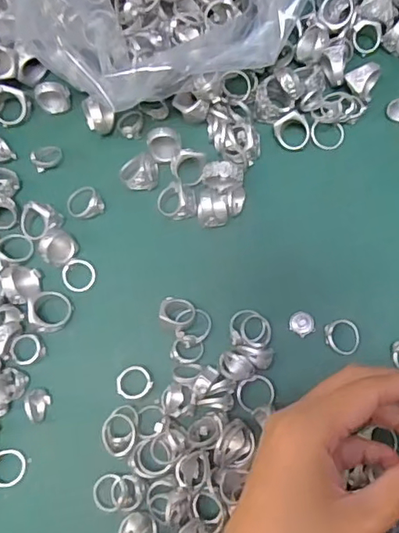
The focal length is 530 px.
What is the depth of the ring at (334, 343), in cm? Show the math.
Edges: (342, 319), (342, 355)
True size ≈ 2.4 cm
Size in the image = 355 - 319 = 36 px
Distance = focal length × true size / size in the image = 530 × 2.4 / 36 = 35.3 cm
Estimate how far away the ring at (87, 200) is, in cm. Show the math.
Edges: (65, 204), (105, 204)
True size ≈ 2.8 cm
Size in the image = 105 - 65 = 40 px
Distance = focal length × true size / size in the image = 530 × 2.8 / 40 = 37.1 cm
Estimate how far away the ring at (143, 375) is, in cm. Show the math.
Edges: (115, 382), (153, 382)
True size ≈ 2.5 cm
Size in the image = 153 - 115 = 38 px
Distance = focal length × true size / size in the image = 530 × 2.5 / 38 = 34.9 cm
